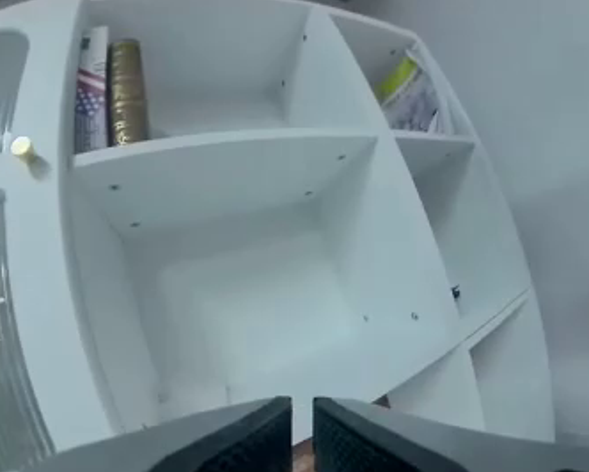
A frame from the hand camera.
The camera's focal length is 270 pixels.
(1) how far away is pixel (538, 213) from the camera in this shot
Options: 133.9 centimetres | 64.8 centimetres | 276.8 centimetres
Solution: 64.8 centimetres
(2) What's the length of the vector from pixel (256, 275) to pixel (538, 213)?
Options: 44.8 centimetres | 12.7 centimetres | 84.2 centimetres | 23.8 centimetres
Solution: 84.2 centimetres
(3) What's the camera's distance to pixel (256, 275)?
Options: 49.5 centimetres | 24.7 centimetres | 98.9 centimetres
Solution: 49.5 centimetres
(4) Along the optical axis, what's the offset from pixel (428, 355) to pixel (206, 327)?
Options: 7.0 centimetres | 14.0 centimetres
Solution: 14.0 centimetres
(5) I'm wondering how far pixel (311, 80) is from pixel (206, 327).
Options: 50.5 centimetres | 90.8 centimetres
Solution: 50.5 centimetres
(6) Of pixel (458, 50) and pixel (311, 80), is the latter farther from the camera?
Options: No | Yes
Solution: No
